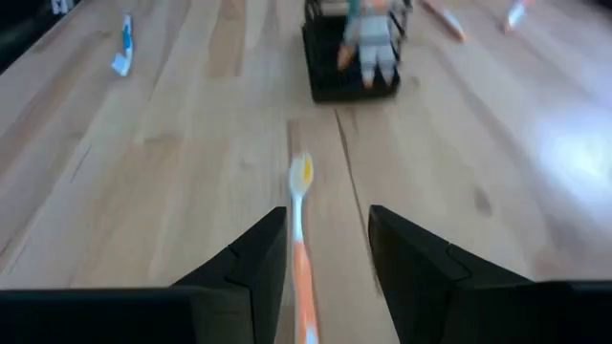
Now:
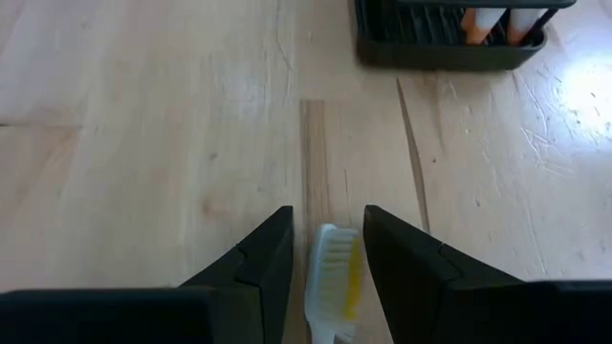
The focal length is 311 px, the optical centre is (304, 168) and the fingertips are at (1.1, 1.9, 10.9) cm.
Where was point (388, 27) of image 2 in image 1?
[324, 83]
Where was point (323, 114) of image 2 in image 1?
[298, 126]
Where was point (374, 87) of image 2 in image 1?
[323, 113]
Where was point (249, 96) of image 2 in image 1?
[261, 121]
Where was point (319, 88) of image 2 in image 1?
[295, 114]
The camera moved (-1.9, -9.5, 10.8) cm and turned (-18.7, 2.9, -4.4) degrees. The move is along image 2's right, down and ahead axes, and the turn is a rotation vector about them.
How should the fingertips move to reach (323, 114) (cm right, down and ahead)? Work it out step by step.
Same point in image 1: (298, 126)
Lens distortion: small
Corrected for the turn = (298, 126) rotated by (18.7, -2.9, 4.4) degrees = (288, 12)
Disparity in y = 12 - 114 = -102 px
Pixels from centre = 12 - 168 = -156 px
Depth = (focal length * move down - pixels from centre * move ahead) / disparity = (311 * (-9.5) - (-156) * 10.8) / (-102) = (-2954.5 - (-1684.8)) / (-102) = -1269.7 / (-102) = 12.4 cm
Right of the camera = (x - centre x) * depth / focal length = (323 - 304) * 12.4 / 311 = 0.8 cm
Down from the camera = (y - centre y) * depth / focal length = (114 - 168) * 12.4 / 311 = -2.2 cm
Offset = (right, down, depth) - fingertips = (0.8, -2.2, 12.4) - (1.1, 1.9, 10.9) = (-0.3, -4.1, 1.5) cm
Between the fingers? no
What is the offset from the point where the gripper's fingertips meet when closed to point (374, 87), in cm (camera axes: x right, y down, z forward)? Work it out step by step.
Same point in image 1: (323, 113)
Lens distortion: small
Corrected for the turn = (323, 113) rotated by (18.7, -2.9, 4.4) degrees = (317, -1)
Disparity in y = -1 - 87 = -88 px
Pixels from centre = -1 - 168 = -169 px
Depth = (focal length * move down - pixels from centre * move ahead) / disparity = (311 * (-9.5) - (-169) * 10.8) / (-88) = (-2954.5 - (-1825.2)) / (-88) = -1129.3 / (-88) = 12.8 cm
Right of the camera = (x - centre x) * depth / focal length = (374 - 304) * 12.8 / 311 = 2.9 cm
Down from the camera = (y - centre y) * depth / focal length = (87 - 168) * 12.8 / 311 = -3.3 cm
Offset = (right, down, depth) - fingertips = (2.9, -3.3, 12.8) - (1.1, 1.9, 10.9) = (1.8, -5.2, 1.9) cm
Between the fingers? no
